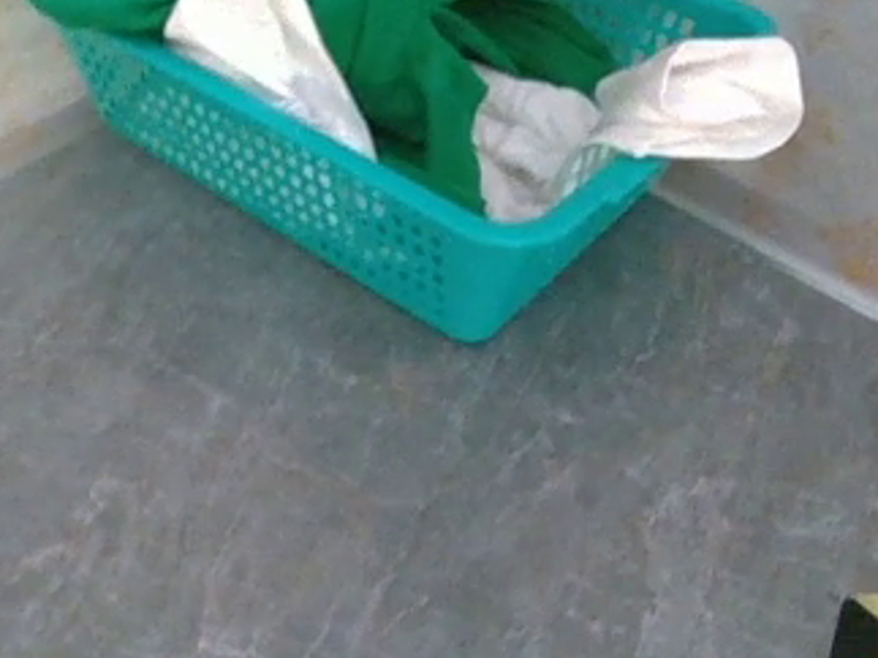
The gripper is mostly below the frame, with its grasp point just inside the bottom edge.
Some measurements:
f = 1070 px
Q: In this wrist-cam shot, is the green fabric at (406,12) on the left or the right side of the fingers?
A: right
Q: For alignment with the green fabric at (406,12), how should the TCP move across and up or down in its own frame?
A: right 15 mm, then down 45 mm
